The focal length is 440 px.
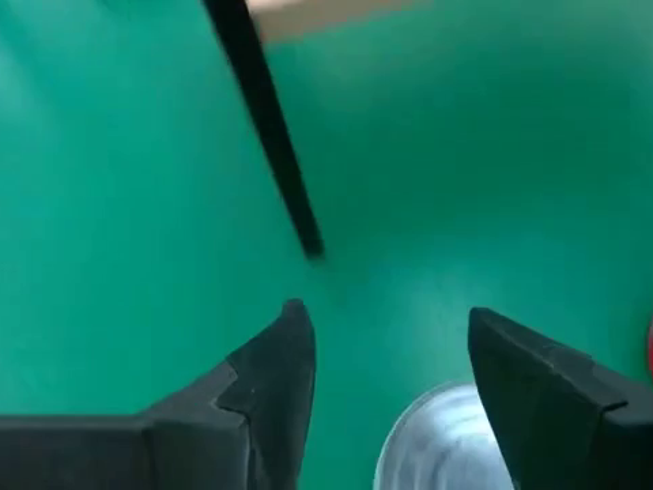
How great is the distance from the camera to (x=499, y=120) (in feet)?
0.865

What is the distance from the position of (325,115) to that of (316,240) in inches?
3.44

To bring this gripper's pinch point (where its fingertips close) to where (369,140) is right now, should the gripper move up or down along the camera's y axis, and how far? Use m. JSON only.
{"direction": "up", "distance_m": 0.082}

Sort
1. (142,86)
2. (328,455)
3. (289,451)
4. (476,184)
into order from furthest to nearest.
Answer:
(142,86), (476,184), (328,455), (289,451)

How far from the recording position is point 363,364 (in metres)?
0.211

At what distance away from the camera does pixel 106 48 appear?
32.4 cm

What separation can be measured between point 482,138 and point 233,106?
15.8 cm

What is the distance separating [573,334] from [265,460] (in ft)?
0.624

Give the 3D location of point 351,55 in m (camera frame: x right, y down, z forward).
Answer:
(0.017, -0.129, 0.299)

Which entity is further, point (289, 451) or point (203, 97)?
point (203, 97)

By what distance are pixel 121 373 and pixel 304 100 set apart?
19.0cm

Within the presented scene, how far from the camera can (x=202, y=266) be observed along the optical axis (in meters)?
0.242

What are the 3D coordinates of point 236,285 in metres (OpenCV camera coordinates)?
(-0.047, 0.021, 0.235)

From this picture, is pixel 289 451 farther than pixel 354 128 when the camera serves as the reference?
No

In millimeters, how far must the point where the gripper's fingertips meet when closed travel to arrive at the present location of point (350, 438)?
112

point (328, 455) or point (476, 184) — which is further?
point (476, 184)

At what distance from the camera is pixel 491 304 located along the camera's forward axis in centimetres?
21.7

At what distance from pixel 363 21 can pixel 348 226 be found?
164 millimetres

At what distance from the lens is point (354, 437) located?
197 millimetres

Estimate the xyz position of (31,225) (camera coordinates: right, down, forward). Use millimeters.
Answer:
(-171, -12, 265)

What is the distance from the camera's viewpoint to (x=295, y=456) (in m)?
0.086

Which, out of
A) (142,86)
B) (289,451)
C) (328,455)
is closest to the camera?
(289,451)

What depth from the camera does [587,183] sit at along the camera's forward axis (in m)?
0.240

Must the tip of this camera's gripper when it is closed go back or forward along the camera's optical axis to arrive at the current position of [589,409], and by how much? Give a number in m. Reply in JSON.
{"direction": "back", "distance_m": 0.050}

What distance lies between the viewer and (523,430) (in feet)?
0.249

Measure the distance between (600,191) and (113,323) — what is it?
0.894 ft

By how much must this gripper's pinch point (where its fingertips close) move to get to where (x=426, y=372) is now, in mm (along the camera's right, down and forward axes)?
(31, 41, 98)
